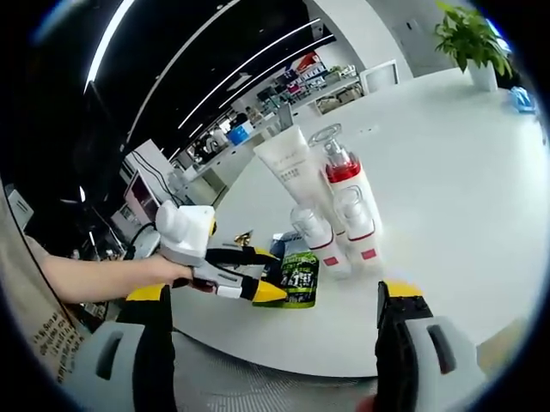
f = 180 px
(1) Determine the distance from the surface at (280, 69) to the surface at (198, 182). I need it in metres.
Solution: 3.74 m.
(2) Check which of the surface at (143, 104) and the surface at (384, 111) is farther from the camera.
Solution: The surface at (143, 104).
(3) Which is at less depth: the surface at (273, 95) or the surface at (198, 182)?
Solution: The surface at (198, 182).
(4) Estimate how far from the lens the surface at (280, 69) is. I need it in metres.
Solution: 3.97 m.
(5) Find the real distance, not the image one, between the surface at (143, 104) and the surface at (174, 206). I need it in metres.
Solution: 3.66 m.
